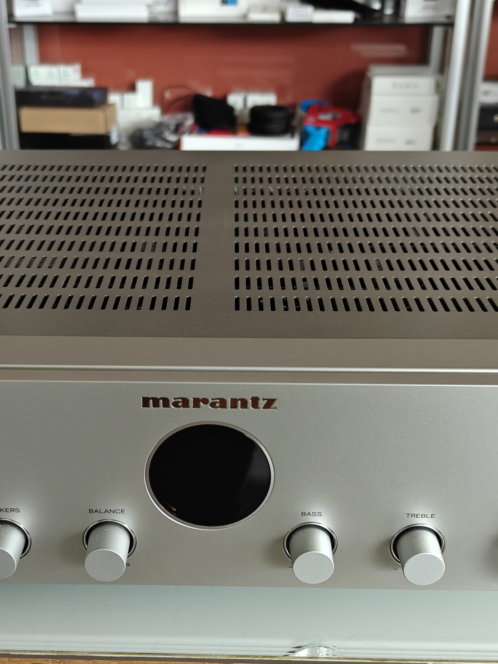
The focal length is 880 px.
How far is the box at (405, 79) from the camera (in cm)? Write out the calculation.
Endpoints: (364, 79), (438, 80)
True size ≈ 17.2 cm
Size in pixels = √((438 - 364)² + (80 - 79)²) = 74 px
Depth = focal length · true size / size in pixels = 880 · 17.2 / 74 = 204.5 cm
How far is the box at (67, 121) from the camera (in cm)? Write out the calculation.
Endpoints: (18, 121), (116, 118)
True size ≈ 23.5 cm
Size in pixels = √((116 - 18)² + (121 - 118)²) = 98 px
Depth = focal length · true size / size in pixels = 880 · 23.5 / 98 = 211.0 cm
